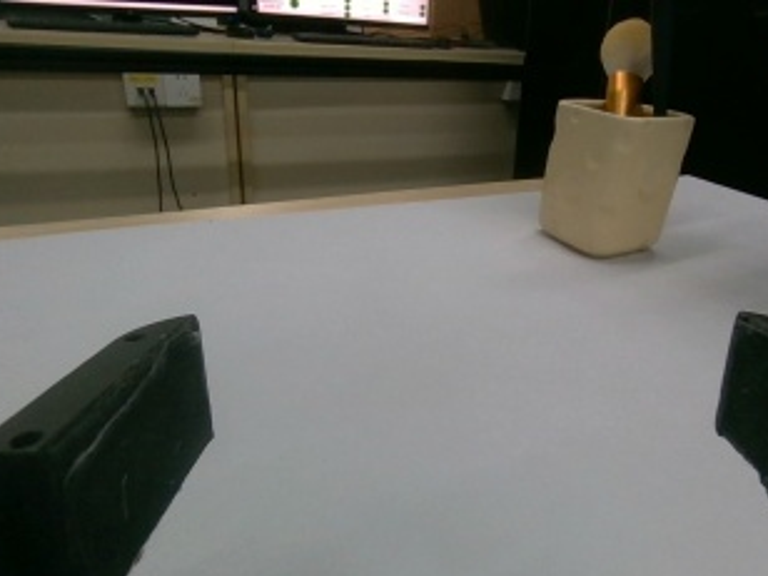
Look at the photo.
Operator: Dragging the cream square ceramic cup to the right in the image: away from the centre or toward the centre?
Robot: away from the centre
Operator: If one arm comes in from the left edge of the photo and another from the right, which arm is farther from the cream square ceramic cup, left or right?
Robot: left
